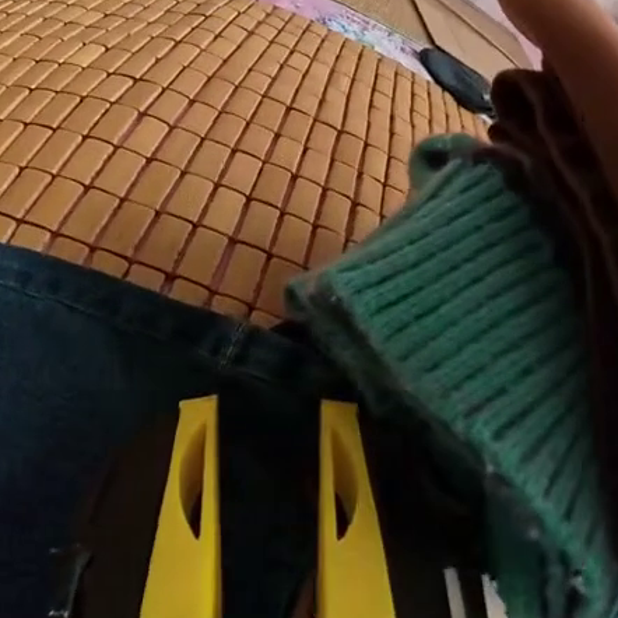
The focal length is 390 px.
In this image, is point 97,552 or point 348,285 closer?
point 97,552

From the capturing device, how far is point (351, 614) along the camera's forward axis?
53mm

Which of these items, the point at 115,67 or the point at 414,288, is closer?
the point at 414,288

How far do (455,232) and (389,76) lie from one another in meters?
0.419

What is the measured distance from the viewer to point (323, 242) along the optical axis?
267 millimetres

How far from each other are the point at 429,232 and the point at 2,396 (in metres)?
0.186

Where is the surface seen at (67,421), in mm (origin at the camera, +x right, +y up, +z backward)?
(-106, -45, -147)

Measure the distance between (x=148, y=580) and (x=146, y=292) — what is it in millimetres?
151

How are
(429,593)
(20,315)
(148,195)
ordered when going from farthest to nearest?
(148,195)
(20,315)
(429,593)

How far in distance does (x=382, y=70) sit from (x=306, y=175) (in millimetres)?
264

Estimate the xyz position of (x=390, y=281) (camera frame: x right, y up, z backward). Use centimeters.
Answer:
(2.3, 0.8, -11.1)

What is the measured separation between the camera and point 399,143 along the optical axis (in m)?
0.370

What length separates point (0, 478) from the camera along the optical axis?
124 mm

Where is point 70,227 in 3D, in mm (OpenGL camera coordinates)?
(-133, 53, -201)

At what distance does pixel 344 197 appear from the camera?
0.976ft

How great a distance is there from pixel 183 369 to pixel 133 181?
0.444 feet

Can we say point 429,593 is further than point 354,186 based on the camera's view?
No

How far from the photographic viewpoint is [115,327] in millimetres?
175

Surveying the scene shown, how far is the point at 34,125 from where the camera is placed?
226 millimetres

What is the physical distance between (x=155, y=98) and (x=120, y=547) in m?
0.312

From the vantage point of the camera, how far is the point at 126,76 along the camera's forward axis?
11.07 inches

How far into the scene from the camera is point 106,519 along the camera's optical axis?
0.067m

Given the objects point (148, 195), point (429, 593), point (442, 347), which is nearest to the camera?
point (429, 593)
